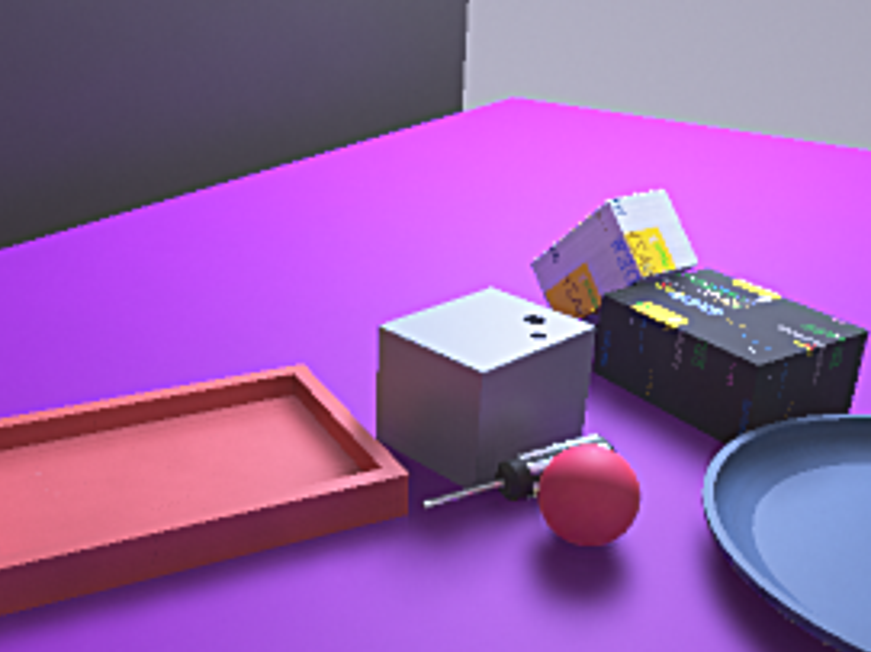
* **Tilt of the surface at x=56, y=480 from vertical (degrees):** 90
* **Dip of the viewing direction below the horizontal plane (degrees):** 23
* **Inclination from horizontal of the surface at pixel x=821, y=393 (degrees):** 90
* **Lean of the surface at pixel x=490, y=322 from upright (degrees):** 90
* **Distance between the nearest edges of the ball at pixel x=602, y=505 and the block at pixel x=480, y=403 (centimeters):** 3.4
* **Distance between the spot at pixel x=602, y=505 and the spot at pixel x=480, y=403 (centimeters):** 7.3
